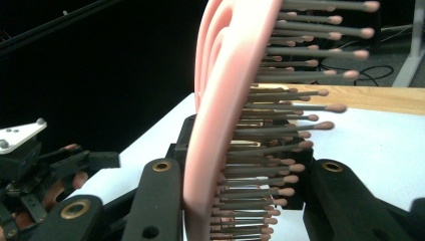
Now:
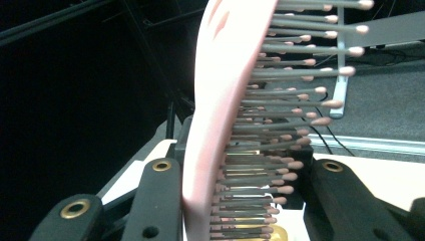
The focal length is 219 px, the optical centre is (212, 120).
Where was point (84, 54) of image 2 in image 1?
[157, 19]
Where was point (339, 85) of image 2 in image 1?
[410, 61]
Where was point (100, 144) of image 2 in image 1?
[164, 97]
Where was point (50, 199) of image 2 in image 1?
[126, 133]
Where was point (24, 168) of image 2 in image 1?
[111, 105]
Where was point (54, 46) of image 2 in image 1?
[136, 11]
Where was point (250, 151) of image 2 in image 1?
moved
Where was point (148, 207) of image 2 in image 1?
on the gripper
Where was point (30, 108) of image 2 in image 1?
[118, 60]
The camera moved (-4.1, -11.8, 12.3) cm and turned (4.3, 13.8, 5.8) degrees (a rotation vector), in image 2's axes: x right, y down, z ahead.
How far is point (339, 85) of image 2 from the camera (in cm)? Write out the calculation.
Same point in image 1: (410, 61)
Lens distortion: small
Without the rotation = (410, 61) rotated by (-4.3, -13.8, -5.8) degrees = (323, 72)
Parallax in x = 323 − 339 = -16 px
Pixels from centre = 323 − 212 = 111 px
Depth = (focal length × move right − pixels from centre × move ahead) / parallax = (219 × (-4.1) − 111 × 12.3) / (-16) = (-897.9 − 1365.3) / (-16) = -2263.2 / (-16) = 141.4 cm
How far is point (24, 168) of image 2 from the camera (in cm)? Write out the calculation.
Same point in image 1: (111, 105)
Lens distortion: small
Without the rotation = (111, 105) rotated by (-4.3, -13.8, -5.8) degrees = (37, 135)
Parallax in y = 135 − 168 = -33 px
Pixels from centre = 135 − 120 = 15 px
Depth = (focal length × move down − pixels from centre × move ahead) / parallax = (219 × (-11.8) − 15 × 12.3) / (-33) = (-2584.2 − 184.5) / (-33) = -2768.7 / (-33) = 83.9 cm
